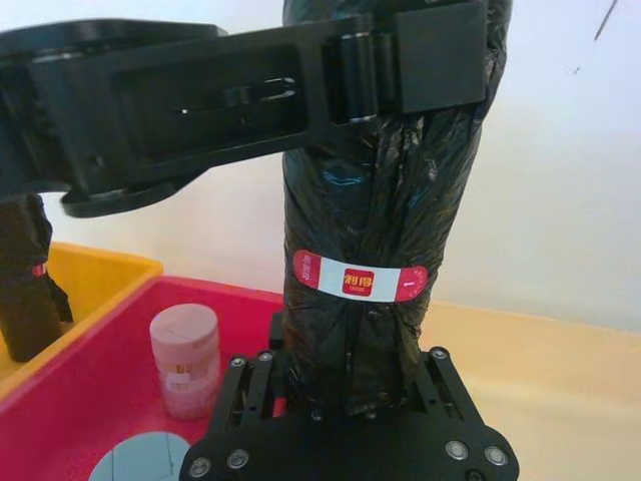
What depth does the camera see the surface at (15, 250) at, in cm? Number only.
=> 31.0
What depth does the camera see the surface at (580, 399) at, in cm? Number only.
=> 35.4
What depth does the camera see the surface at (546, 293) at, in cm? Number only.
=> 40.4
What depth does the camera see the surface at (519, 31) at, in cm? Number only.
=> 31.9
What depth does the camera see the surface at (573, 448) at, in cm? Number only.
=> 31.6
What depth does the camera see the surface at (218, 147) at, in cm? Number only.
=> 7.8
